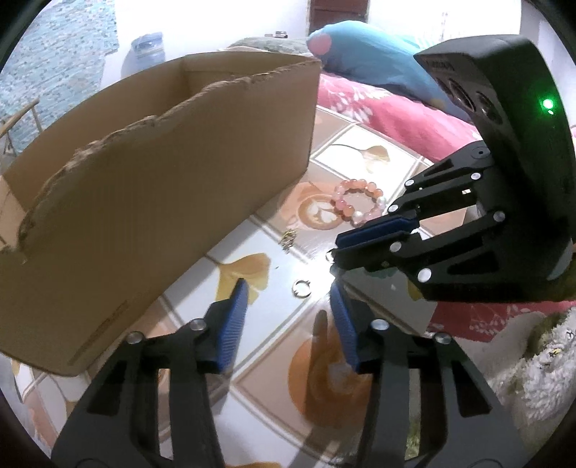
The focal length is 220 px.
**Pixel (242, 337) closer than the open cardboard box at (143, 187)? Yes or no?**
No

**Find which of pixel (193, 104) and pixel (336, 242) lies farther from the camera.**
Pixel (336, 242)

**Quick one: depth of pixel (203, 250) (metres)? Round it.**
About 0.17 meters

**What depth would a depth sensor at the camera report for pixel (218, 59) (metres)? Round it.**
About 0.18 meters

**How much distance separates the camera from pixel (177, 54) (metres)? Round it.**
About 1.30 meters

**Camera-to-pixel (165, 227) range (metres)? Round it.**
About 0.12 meters

